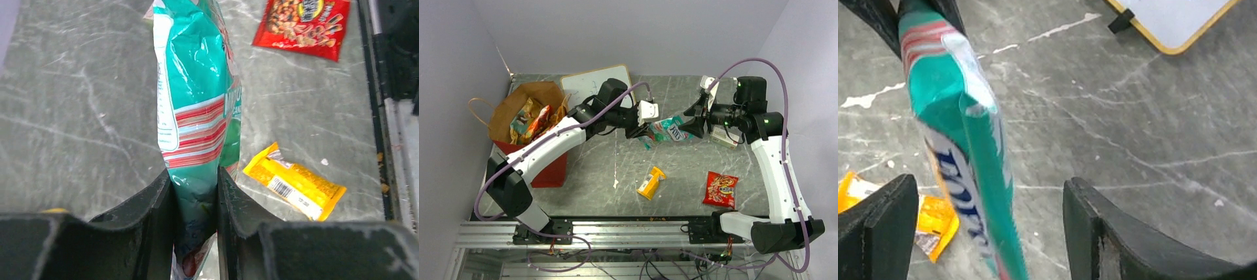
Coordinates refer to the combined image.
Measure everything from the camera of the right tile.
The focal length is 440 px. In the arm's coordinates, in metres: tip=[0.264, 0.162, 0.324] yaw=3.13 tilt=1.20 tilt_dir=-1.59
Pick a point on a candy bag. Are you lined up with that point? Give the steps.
Candy bag: at (966, 135)
Spot straight below the gripper: (997, 185)
Error right in the picture ≈ -0.011 m
Error up in the picture ≈ 0.015 m
Picture right, in the arm's axes = (cos(yaw), sin(yaw)) = (cos(3.13), sin(3.13)) = (-1.000, 0.012)
Picture up, in the arm's axes = (-sin(yaw), cos(yaw)) = (-0.012, -1.000)
Move = error right × picture right + error up × picture up = -0.011 × (-1.000, 0.012) + 0.015 × (-0.012, -1.000) = (0.011, -0.015) m
Target = tip + move = (0.264, 0.162) + (0.011, -0.015) = (0.275, 0.147) m
Length of the move = √(0.011² + (-0.015)²) = 0.019 m
Lined up (within 0.02 m)? 0.019 < 0.02, so yes
